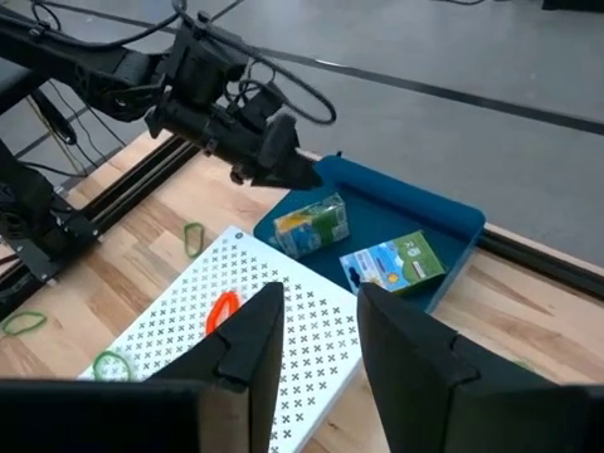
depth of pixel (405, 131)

about 81.5 inches

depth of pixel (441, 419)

about 2.5 inches

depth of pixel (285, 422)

about 13.4 inches

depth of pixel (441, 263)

about 21.5 inches

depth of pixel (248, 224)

about 26.5 inches

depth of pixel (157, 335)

about 16.4 inches

